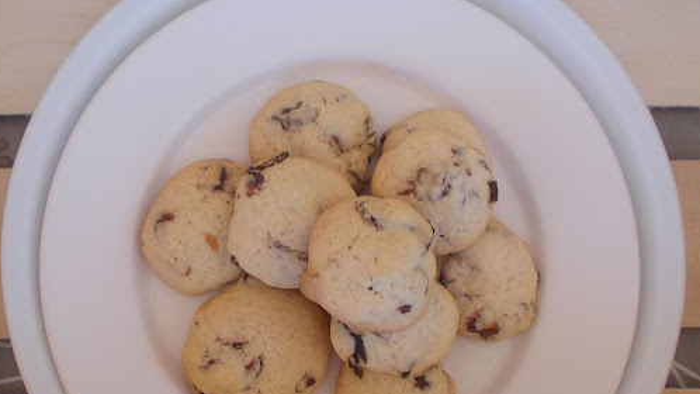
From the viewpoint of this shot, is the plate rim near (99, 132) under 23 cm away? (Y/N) N
